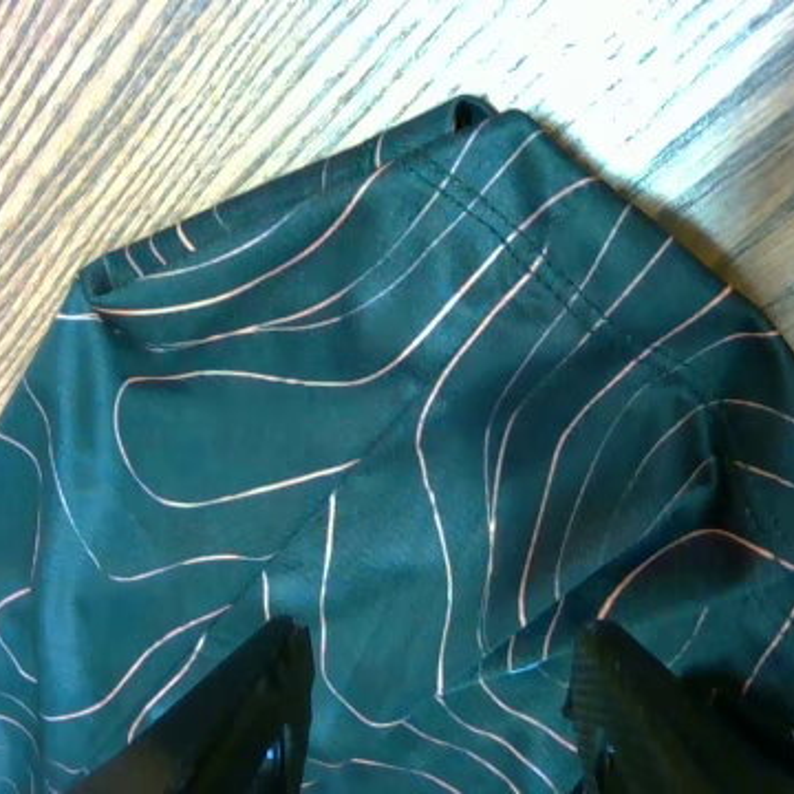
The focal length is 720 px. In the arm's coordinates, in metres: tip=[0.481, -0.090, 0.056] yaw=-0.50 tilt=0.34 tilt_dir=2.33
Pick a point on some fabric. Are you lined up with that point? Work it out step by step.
Fabric: at (409, 415)
Going straight down, the gripper lands at: (525, 486)
Gap right in the picture ~ -0.025 m
Gap up in the picture ~ 0.011 m
Picture right, in the arm's axes = (cos(yaw), sin(yaw)) = (cos(-0.50), sin(-0.50)) = (0.878, -0.479)
Picture up, in the arm's axes = (-sin(yaw), cos(yaw)) = (0.479, 0.878)
Move = gap right * picture right + gap up * picture up = -0.025 * (0.878, -0.479) + 0.011 * (0.479, 0.878) = (-0.017, 0.022) m
Goal = tip + move = (0.481, -0.090) + (-0.017, 0.022) = (0.464, -0.068) m
Distance to move = sqrt((-0.017)**2 + 0.022**2) = 0.028 m
Lined up (within 0.02 m)? 0.028 >= 0.02, so no
